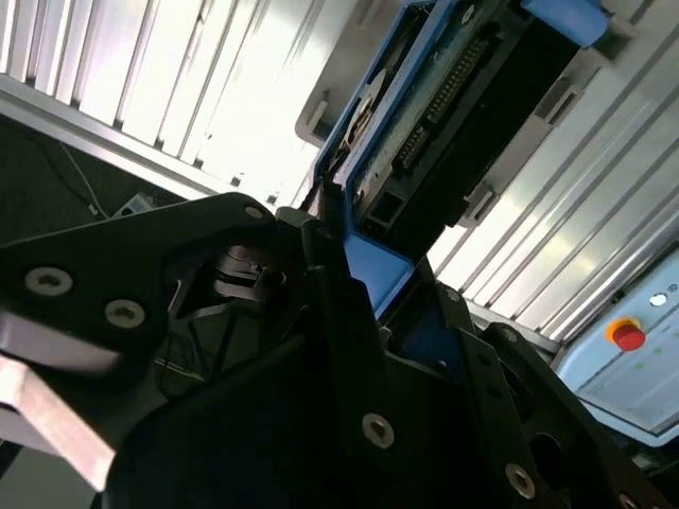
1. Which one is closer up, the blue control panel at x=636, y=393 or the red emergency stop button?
The red emergency stop button.
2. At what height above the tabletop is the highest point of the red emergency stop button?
Roughly 5.5 centimeters.
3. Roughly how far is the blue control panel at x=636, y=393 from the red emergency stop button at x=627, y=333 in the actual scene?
Roughly 13.1 centimeters.
